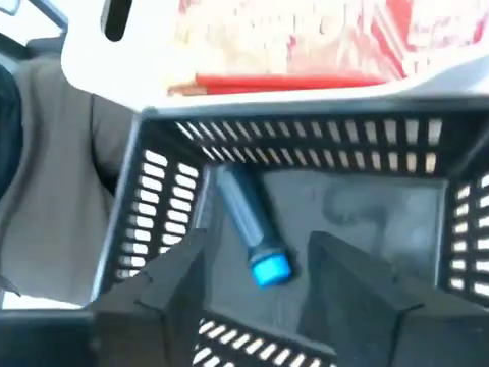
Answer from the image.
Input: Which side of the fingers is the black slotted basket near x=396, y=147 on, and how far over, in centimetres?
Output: right by 5.7 centimetres
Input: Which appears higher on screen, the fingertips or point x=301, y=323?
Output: the fingertips
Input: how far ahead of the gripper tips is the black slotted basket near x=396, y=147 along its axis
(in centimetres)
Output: around 3.1 centimetres
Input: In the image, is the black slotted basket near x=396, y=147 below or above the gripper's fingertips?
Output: above
